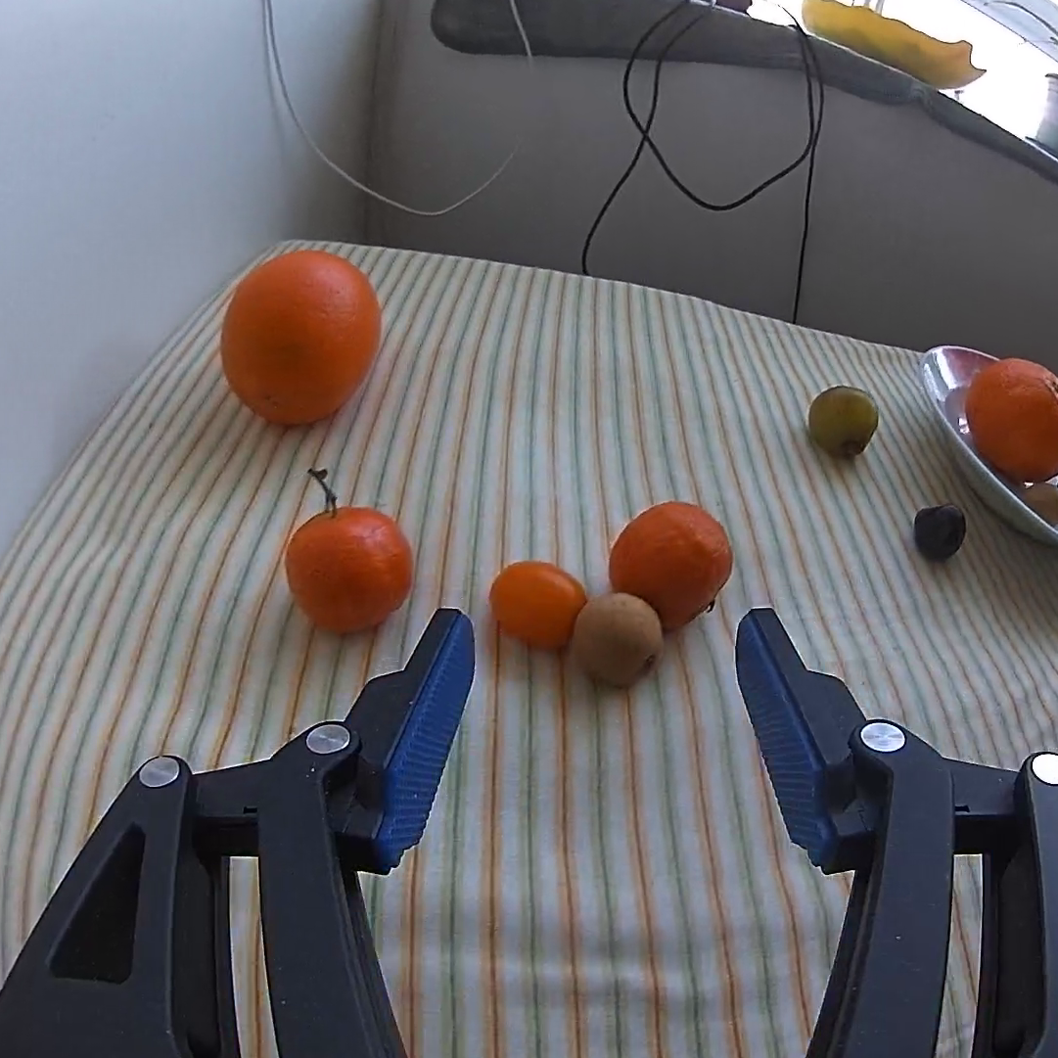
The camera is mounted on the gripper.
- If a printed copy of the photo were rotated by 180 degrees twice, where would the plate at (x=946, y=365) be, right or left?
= right
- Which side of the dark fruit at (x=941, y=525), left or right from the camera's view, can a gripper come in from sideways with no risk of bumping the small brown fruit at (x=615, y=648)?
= right
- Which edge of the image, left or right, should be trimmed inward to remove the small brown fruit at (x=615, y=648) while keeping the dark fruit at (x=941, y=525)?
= left
